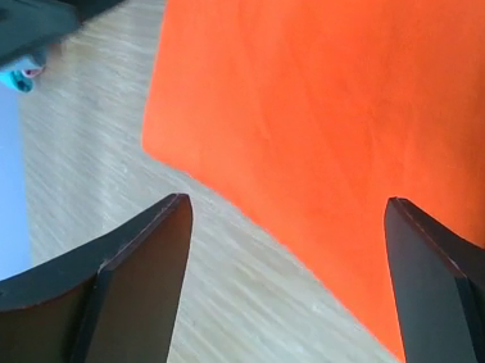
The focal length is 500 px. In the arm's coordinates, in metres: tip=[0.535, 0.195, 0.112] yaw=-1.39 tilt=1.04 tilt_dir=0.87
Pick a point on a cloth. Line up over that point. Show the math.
Cloth: pixel (404, 18)
Spot straight below the gripper: (423, 173)
Error right in the image ≈ -0.010 m
Error up in the image ≈ 0.061 m
Image right, in the arm's axes = (cos(yaw), sin(yaw)) = (cos(-1.39), sin(-1.39)) = (0.180, -0.984)
Image up, in the arm's axes = (-sin(yaw), cos(yaw)) = (0.984, 0.180)
Move = error right × image right + error up × image up = -0.010 × (0.180, -0.984) + 0.061 × (0.984, 0.180) = (0.058, 0.021) m
New position = tip + move = (0.535, 0.195) + (0.058, 0.021) = (0.593, 0.216) m
Length of the move = √(0.058² + 0.021²) = 0.062 m
Lined up before the move (within 0.02 m)? 0.062 ≥ 0.02, so no
